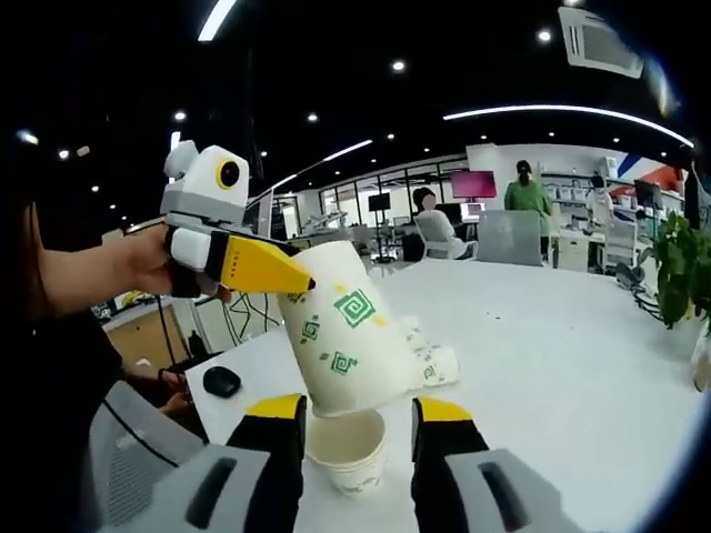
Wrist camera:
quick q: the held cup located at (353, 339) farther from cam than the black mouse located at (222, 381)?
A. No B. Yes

A. No

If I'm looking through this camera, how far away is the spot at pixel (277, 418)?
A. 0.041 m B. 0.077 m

B. 0.077 m

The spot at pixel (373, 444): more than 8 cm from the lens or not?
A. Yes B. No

A. Yes

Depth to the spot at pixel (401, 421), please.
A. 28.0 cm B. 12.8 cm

A. 28.0 cm

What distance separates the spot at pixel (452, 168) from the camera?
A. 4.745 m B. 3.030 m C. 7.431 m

A. 4.745 m

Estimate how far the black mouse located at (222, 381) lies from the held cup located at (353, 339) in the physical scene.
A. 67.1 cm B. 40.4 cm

B. 40.4 cm

